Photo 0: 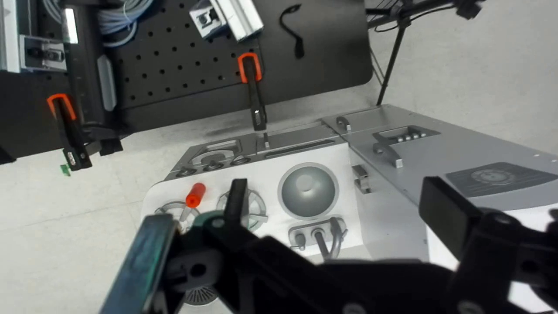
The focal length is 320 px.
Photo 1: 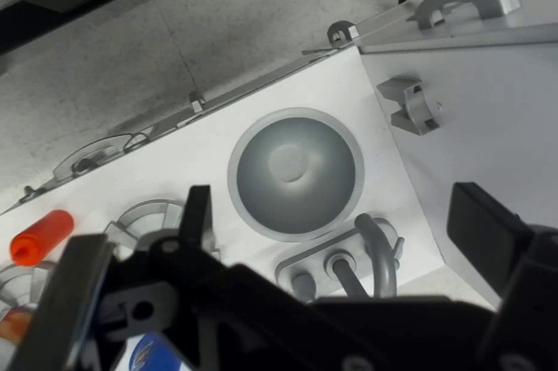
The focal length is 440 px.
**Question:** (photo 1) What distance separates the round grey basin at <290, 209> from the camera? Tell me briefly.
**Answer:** Approximately 55.5 centimeters.

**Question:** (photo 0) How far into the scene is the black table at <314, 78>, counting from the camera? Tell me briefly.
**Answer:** Depth: 46.3 centimeters.

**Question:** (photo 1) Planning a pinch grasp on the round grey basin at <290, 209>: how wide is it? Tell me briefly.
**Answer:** About 16.6 centimeters across.

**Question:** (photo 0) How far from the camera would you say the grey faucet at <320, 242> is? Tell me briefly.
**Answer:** Looks like 84.9 centimeters.

